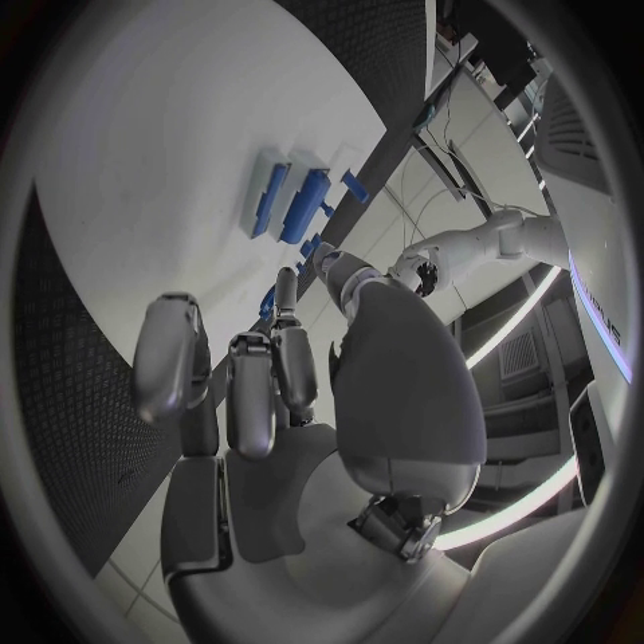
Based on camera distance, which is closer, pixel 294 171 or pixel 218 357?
pixel 294 171

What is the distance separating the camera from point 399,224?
4.509 feet

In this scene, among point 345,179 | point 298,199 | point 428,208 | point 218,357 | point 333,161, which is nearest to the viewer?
point 298,199

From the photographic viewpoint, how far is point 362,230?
1526 millimetres

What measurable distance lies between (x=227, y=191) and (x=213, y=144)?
3.0cm

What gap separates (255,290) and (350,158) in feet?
0.677

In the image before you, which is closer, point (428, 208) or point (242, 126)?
point (242, 126)

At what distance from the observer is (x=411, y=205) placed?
1.225 metres

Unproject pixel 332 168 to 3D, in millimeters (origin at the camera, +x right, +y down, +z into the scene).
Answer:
(17, -144, 187)

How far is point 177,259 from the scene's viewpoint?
8.8 centimetres

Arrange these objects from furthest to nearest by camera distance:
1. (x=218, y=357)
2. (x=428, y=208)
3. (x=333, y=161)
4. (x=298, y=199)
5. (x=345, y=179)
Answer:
(x=428, y=208) > (x=218, y=357) > (x=345, y=179) > (x=333, y=161) > (x=298, y=199)

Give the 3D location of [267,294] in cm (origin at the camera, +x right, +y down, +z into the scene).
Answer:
(-9.5, -3.8, 33.4)

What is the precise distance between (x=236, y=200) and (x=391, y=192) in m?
1.525

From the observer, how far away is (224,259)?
13.7cm

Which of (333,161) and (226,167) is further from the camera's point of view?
(333,161)

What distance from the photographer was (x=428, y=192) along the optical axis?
1.098m

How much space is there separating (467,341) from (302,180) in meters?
3.995

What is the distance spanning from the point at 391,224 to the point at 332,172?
144.7 centimetres

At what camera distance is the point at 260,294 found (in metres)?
0.305

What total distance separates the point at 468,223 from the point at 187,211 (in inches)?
64.25

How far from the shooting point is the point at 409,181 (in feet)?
3.711

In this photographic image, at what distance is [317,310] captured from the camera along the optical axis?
1.529m

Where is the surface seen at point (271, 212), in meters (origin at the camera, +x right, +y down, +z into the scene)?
(-0.037, -0.068, 0.133)
